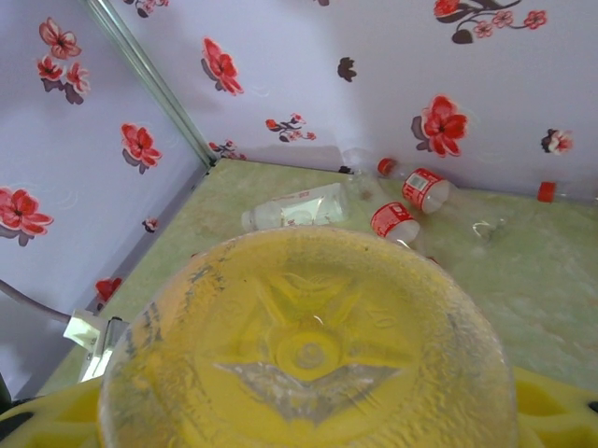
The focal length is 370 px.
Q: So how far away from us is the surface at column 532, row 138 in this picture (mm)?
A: That's 514 mm.
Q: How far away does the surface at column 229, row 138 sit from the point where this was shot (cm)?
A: Its depth is about 87.4 cm.
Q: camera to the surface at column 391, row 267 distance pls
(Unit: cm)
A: The depth is 7.9 cm.
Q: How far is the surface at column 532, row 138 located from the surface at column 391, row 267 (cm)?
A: My estimate is 55.0 cm.
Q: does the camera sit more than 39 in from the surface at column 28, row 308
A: No
